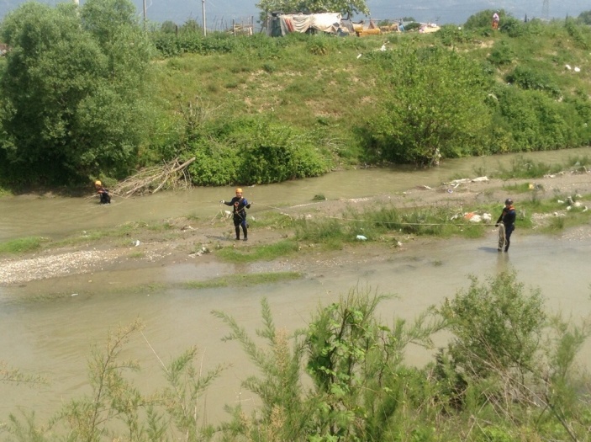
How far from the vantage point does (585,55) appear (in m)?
39.1

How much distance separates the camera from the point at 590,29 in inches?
1667

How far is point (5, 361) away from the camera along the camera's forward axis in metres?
10.7

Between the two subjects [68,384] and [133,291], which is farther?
[133,291]

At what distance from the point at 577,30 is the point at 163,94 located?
2704 centimetres

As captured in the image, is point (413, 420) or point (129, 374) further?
point (129, 374)

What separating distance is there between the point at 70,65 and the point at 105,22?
2.27 meters

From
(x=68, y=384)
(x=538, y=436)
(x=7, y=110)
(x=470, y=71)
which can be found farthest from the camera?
(x=470, y=71)

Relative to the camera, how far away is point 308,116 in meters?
29.5

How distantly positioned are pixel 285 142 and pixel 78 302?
40.6 ft

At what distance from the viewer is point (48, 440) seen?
5.46 meters

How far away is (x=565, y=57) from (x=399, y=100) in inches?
655

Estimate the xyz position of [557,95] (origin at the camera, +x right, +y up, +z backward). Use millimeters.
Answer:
(13967, 6670, -34531)

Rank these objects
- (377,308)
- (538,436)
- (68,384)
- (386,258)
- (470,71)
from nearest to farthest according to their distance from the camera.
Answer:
(538,436) < (68,384) < (377,308) < (386,258) < (470,71)

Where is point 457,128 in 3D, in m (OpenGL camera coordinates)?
(6.48, 3.69, -25.89)

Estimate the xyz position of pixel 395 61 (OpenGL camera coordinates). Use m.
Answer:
(4.59, 7.33, -29.77)

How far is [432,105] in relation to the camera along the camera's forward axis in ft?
84.2

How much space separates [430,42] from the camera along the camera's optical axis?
124 ft

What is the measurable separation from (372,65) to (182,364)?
3028 centimetres

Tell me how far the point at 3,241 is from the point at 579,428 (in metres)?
16.2

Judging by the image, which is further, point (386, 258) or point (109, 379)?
point (386, 258)

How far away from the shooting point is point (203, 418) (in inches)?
331

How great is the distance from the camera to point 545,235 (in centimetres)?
1711
